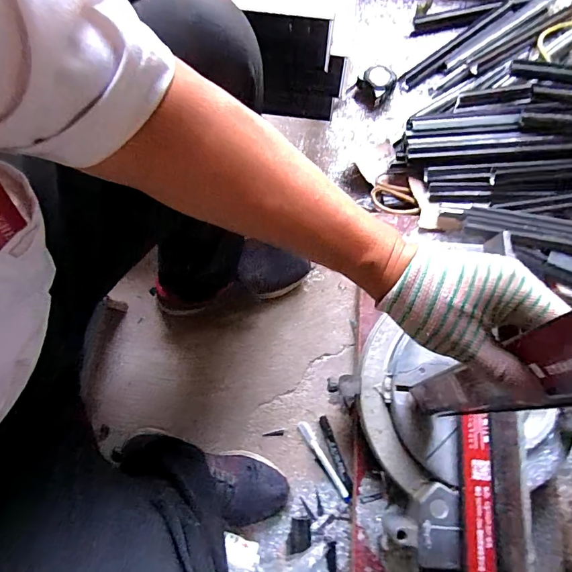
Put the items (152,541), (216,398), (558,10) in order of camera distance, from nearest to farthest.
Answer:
(152,541), (216,398), (558,10)

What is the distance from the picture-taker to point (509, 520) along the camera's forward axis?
0.547 m

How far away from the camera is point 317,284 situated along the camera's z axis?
766 millimetres

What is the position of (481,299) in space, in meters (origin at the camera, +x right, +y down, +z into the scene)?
(0.130, 0.009, 0.269)

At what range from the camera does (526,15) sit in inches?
33.48

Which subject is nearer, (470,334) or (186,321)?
(470,334)

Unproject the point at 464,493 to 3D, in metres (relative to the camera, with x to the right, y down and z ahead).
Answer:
(0.251, 0.291, 0.569)

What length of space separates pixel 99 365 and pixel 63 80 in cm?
61.9

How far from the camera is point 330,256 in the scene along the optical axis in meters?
0.306

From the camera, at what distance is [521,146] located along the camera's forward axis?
2.511ft

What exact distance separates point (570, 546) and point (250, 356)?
1.953ft

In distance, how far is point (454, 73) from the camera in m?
0.846

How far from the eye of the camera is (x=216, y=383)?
732mm

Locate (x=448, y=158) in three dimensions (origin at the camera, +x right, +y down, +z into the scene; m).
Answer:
(0.304, -0.239, 0.756)

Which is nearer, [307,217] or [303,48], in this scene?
[307,217]

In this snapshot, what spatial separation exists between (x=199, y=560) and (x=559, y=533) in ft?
2.059

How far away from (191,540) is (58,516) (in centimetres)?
10.2

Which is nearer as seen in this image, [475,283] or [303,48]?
[475,283]

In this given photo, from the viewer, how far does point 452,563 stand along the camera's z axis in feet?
1.830

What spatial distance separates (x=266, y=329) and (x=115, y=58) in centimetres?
56.1

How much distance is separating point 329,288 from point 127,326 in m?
0.382

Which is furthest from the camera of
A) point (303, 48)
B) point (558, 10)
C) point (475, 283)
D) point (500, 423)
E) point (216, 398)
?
point (558, 10)

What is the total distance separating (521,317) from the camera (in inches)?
10.46
